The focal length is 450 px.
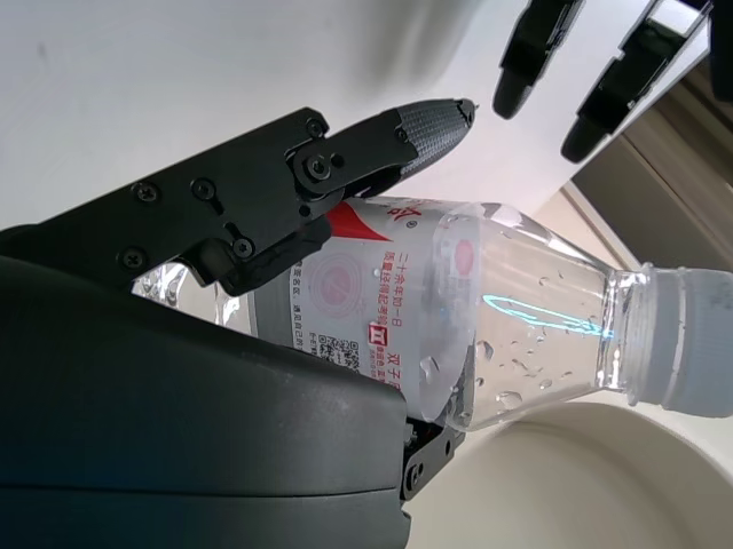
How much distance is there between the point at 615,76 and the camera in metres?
0.23

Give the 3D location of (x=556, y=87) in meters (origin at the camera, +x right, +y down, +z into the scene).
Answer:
(0.163, -0.171, 0.404)

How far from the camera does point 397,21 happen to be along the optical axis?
0.24 m

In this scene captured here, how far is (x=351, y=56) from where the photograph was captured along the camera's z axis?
0.24 meters

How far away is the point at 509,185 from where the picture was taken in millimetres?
572

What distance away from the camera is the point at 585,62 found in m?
0.39

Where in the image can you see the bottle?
(459, 308)

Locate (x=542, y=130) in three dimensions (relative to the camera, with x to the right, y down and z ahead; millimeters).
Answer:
(176, -154, 475)

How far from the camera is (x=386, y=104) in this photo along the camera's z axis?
290 mm

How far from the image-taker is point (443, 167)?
41.8cm

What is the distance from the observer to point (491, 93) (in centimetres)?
35.2
